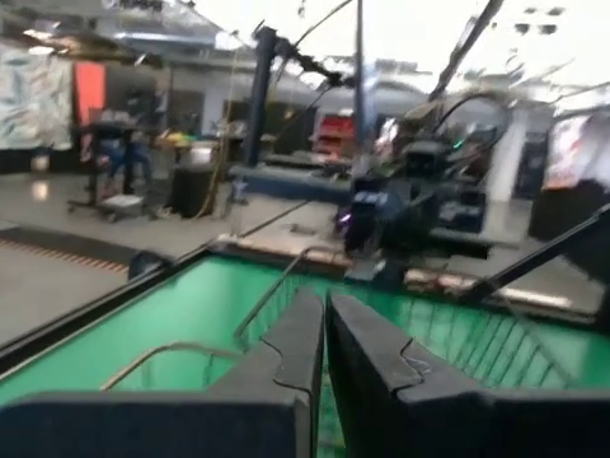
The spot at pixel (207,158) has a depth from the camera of 4.32 m.
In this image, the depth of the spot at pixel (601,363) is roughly 0.58 m.
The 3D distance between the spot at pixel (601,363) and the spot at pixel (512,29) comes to 4.48 m.
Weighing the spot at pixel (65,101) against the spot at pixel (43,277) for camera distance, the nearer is the spot at pixel (43,277).
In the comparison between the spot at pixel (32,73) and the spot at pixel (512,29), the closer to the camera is the spot at pixel (512,29).
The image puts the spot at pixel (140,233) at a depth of 3.77 m.
